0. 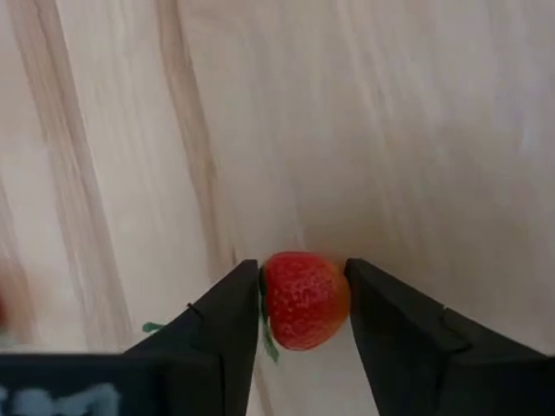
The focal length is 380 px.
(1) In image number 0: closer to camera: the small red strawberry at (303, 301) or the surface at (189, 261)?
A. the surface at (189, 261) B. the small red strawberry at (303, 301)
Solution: B.
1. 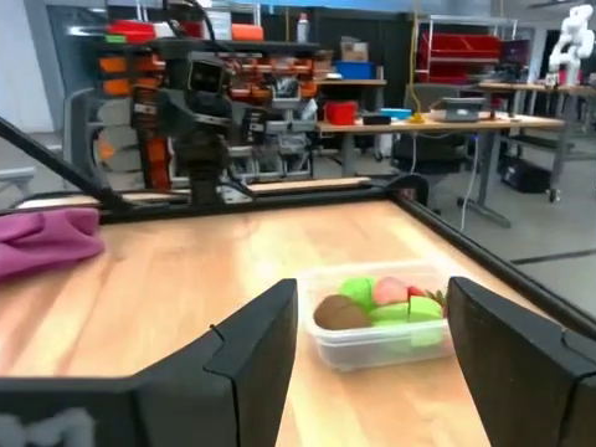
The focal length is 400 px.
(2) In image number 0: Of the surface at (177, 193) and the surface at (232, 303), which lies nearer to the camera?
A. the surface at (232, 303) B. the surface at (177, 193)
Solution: A.
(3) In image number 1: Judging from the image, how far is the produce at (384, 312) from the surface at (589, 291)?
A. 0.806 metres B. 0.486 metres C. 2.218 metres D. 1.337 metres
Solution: C.
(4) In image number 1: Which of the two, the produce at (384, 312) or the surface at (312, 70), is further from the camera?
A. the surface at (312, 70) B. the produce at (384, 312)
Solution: A.
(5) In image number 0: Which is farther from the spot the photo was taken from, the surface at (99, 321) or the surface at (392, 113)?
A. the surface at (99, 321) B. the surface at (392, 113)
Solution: A.
